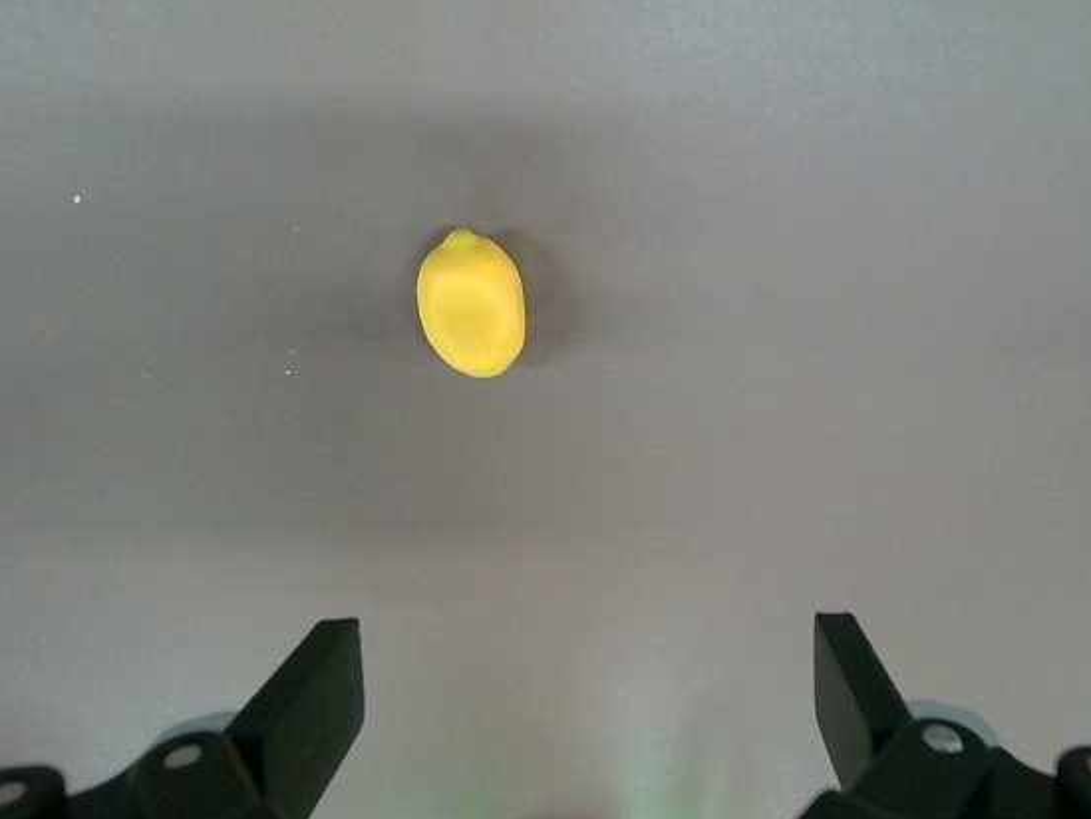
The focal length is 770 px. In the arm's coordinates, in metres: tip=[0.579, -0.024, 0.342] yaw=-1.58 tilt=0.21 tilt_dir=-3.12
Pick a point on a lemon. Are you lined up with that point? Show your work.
Lemon: at (467, 277)
Spot straight below the gripper: (612, 268)
Gap right in the picture ≈ -0.080 m
Gap up in the picture ≈ 0.007 m
Picture right, in the arm's axes = (cos(yaw), sin(yaw)) = (cos(-1.58), sin(-1.58)) = (-0.009, -1.000)
Picture up, in the arm's axes = (-sin(yaw), cos(yaw)) = (1.000, -0.009)
Move = gap right · picture right + gap up · picture up = -0.080 · (-0.009, -1.000) + 0.007 · (1.000, -0.009) = (0.008, 0.080) m
Target = tip + move = (0.579, -0.024) + (0.008, 0.080) = (0.587, 0.056) m
Distance to move = √(0.008² + 0.080²) = 0.080 m
Lined up (within 0.02 m)? 0.080 ≥ 0.02, so no
